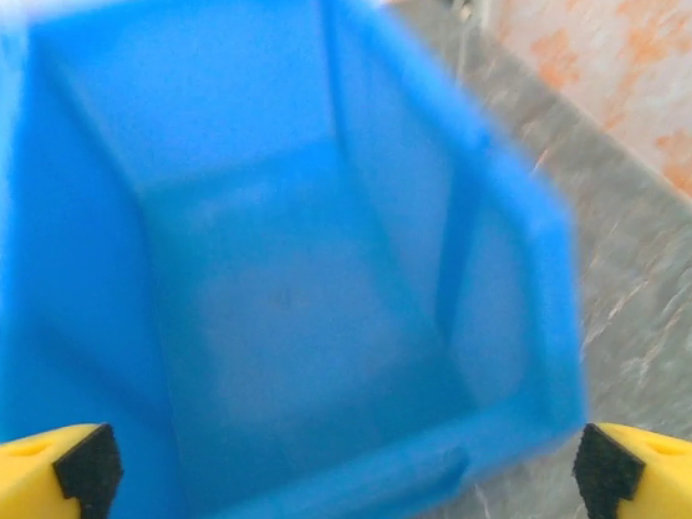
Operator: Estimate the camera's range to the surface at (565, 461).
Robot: Roughly 191 millimetres.
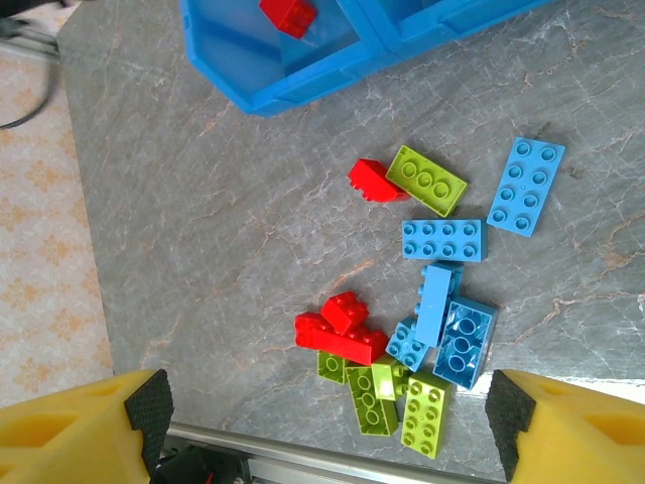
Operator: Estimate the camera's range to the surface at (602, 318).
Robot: Roughly 266 millimetres.
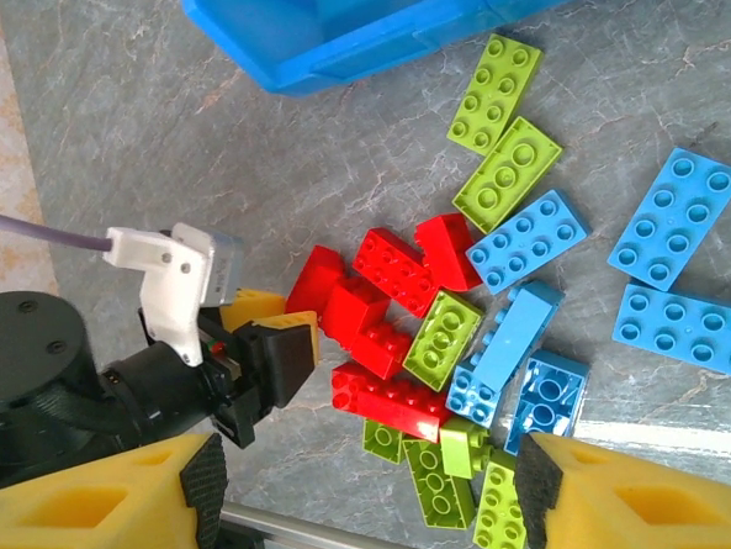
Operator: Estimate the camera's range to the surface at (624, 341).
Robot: Roughly 251 millimetres.
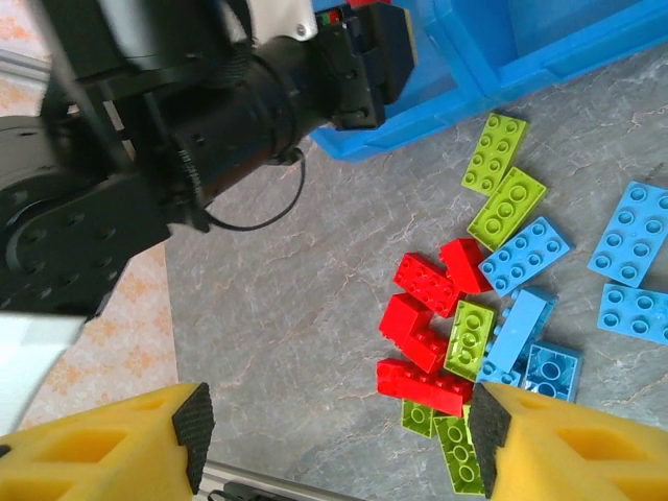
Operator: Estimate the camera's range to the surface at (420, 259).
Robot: Roughly 378 millimetres.
